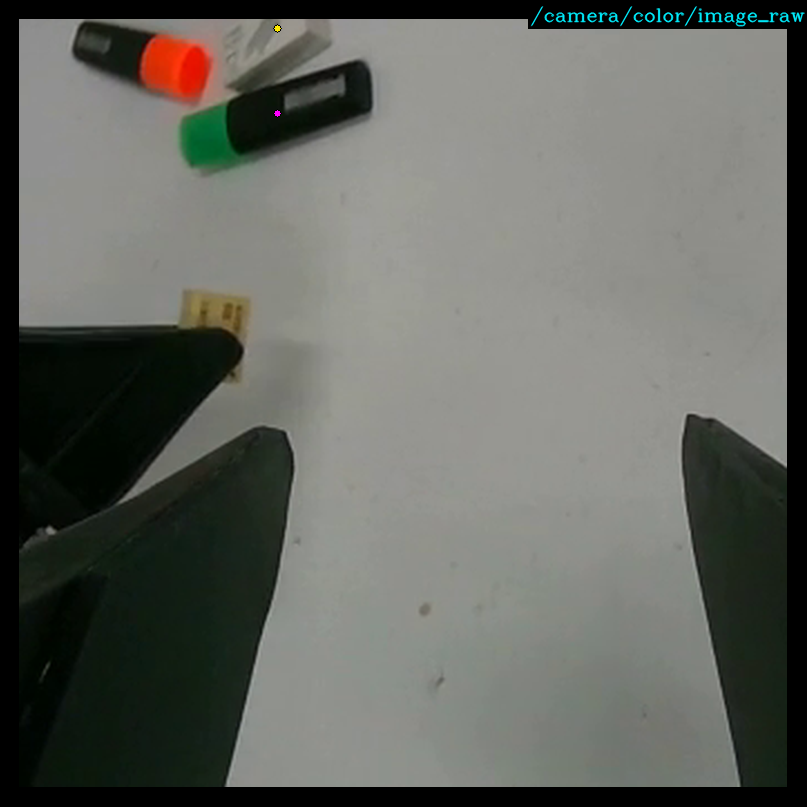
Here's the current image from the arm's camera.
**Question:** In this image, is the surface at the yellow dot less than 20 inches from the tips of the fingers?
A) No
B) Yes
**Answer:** B

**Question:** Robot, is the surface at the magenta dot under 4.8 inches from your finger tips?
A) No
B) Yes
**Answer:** A

